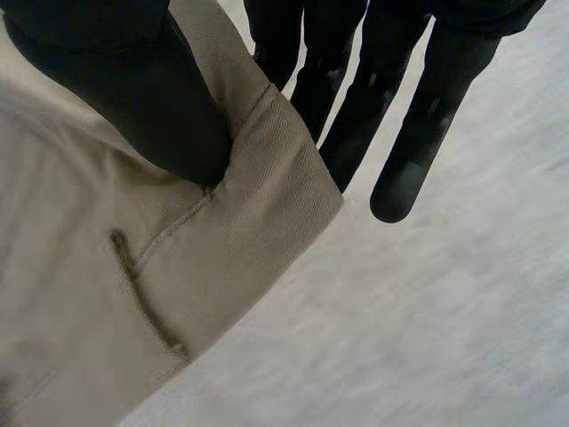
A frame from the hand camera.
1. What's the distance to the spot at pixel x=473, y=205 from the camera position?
58.0 centimeters
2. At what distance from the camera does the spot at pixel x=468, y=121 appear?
59.1 centimeters
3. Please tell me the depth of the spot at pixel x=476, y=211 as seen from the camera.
57.8 centimeters
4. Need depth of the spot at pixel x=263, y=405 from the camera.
54.7 centimeters
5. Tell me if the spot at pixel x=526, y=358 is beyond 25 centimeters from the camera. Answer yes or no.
yes
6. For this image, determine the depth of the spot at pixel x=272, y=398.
54.9 centimeters
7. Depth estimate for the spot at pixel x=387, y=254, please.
58.0 centimeters
